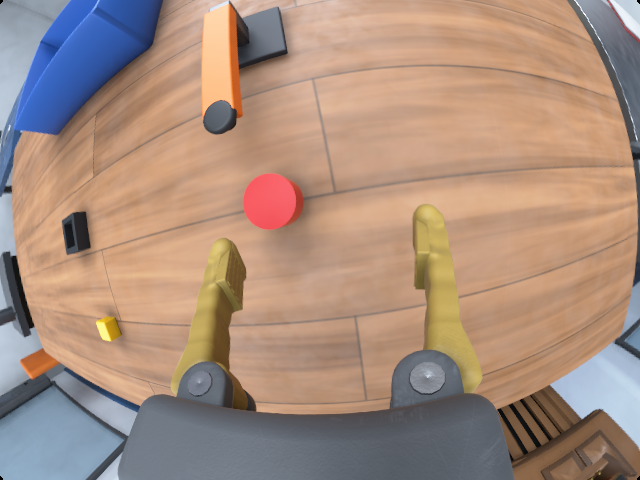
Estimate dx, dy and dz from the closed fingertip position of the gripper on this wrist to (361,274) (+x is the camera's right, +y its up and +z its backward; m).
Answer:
(0.037, -0.031, -0.084)

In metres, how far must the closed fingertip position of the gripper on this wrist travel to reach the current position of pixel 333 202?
0.087

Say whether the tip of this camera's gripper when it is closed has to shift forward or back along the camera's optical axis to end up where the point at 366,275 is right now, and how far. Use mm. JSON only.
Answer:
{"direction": "forward", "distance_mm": 83}

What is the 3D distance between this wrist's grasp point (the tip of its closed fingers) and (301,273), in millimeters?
98

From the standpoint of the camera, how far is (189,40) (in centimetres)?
20.8

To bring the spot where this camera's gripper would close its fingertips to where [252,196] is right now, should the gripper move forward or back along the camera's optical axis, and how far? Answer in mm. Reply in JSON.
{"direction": "forward", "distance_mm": 46}

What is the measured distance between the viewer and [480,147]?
18.7 cm

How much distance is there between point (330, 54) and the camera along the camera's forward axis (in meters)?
0.194

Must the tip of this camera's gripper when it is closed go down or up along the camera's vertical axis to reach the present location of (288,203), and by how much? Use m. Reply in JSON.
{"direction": "up", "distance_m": 0.029}

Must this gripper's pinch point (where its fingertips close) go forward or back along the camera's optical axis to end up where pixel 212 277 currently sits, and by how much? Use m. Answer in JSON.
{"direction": "back", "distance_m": 0.025}

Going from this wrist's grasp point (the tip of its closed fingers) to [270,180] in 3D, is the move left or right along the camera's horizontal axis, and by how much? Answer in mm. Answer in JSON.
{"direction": "left", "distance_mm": 40}

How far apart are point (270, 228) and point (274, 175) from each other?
1.63 inches

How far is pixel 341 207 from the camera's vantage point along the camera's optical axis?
21.4 centimetres

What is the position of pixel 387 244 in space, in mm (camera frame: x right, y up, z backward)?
(62, -4, -213)

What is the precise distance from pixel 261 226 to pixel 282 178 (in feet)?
0.134

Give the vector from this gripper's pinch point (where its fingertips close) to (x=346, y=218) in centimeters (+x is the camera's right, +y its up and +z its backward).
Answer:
(2.2, 2.0, -7.9)

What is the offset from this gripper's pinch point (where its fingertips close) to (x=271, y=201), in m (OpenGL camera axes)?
(-0.039, 0.031, -0.045)

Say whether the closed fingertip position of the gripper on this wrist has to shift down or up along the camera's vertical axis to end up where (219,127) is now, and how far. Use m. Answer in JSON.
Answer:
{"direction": "up", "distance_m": 0.081}

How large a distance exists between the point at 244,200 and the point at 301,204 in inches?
1.87

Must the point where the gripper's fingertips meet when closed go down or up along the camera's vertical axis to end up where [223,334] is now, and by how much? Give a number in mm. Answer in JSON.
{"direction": "down", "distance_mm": 39}
